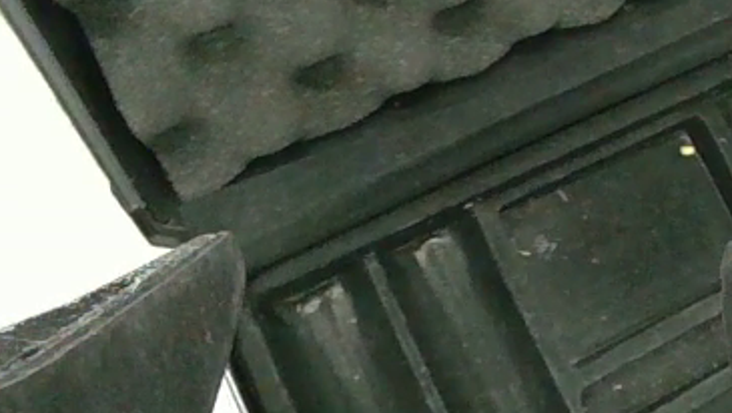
I need to know if the spot at [89, 357] is closer than 7 cm to the camera. (Y/N) N
How far off is the spot at [696, 171] from the spot at [89, 357]? Use a full sentence. The distance from the spot at [89, 357] to the spot at [696, 171] is 29.5 cm.
please estimate depth for the spot at [97, 217]
Use a full sentence. Looking through the camera, the spot at [97, 217] is about 35.6 cm away.
Please tell me the depth of the spot at [474, 395] as seen from the camera. Use a full sentence. The camera sees the spot at [474, 395] at a depth of 32.7 cm.
what is distance between the spot at [380, 363] and the spot at [470, 321]
Use a full sentence. A straight line from the spot at [380, 363] to the spot at [470, 321] would be 3.7 cm long.
Which object has the greater depth, the spot at [380, 363] or the spot at [97, 309]? Use a full sentence. In this photo, of the spot at [380, 363] and the spot at [97, 309], the more distant one is the spot at [380, 363].
Estimate the camera's range to the spot at [470, 321]. Use a full sentence. The spot at [470, 321] appears at a camera distance of 33.0 cm.
does the spot at [696, 171] exceed 80 cm in distance from the camera
(Y/N) N
